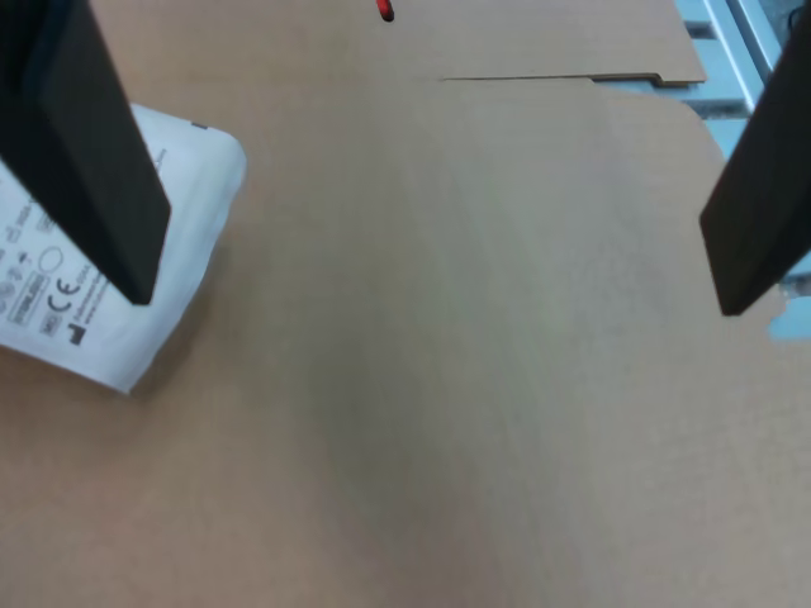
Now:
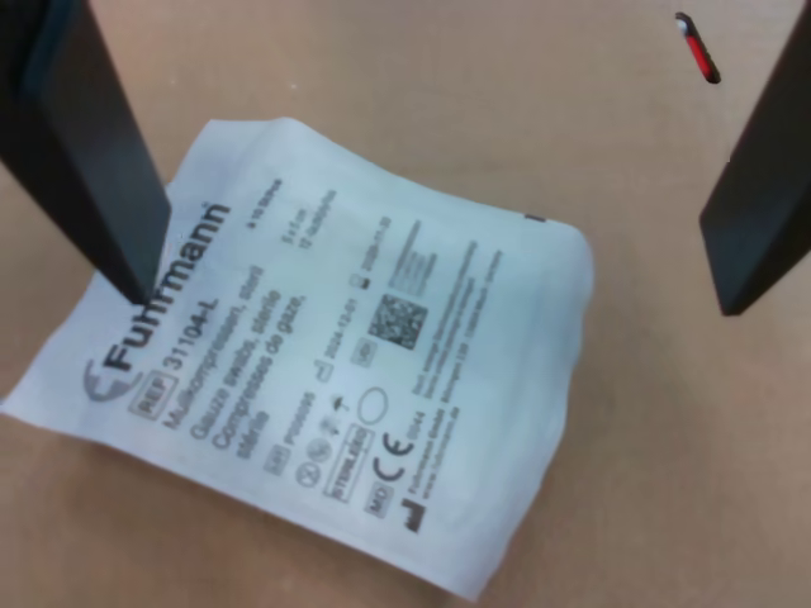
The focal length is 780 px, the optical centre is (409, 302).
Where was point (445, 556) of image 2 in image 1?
[102, 361]
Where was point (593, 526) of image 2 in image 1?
[242, 353]
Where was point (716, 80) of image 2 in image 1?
[390, 19]
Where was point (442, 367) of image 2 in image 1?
hidden
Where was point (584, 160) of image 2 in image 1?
[276, 79]
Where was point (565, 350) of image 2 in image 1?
[212, 225]
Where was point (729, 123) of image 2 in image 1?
[399, 59]
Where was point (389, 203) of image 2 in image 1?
hidden
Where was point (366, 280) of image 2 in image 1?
hidden
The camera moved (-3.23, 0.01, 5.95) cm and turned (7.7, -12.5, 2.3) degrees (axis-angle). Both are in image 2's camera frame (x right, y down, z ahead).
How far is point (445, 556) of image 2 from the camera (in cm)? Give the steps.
In image 1: (102, 361)
Lens distortion: small
With the camera's turn undone = (102, 361) rotated by (-7.7, 12.5, -2.3) degrees = (286, 470)
Parallax in x = 286 - 445 = -159 px
Pixels from centre = 286 - 409 = -123 px
Depth = (focal length · move right - pixels from centre · move ahead) / parallax = (780 · (-3.23) - (-123) · 5.95) / (-159) = (-2519.4 - (-731.85)) / (-159) = -1787.55 / (-159) = 11.2 cm
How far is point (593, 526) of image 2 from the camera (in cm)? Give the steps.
In image 1: (242, 353)
Lens distortion: small
With the camera's turn undone = (242, 353) rotated by (-7.7, 12.5, -2.3) degrees = (418, 461)
Parallax in x = 418 - 593 = -175 px
Pixels from centre = 418 - 409 = 9 px
Depth = (focal length · move right - pixels from centre · move ahead) / parallax = (780 · (-3.23) - 9 · 5.95) / (-175) = (-2519.4 - 53.55) / (-175) = -2572.95 / (-175) = 14.7 cm
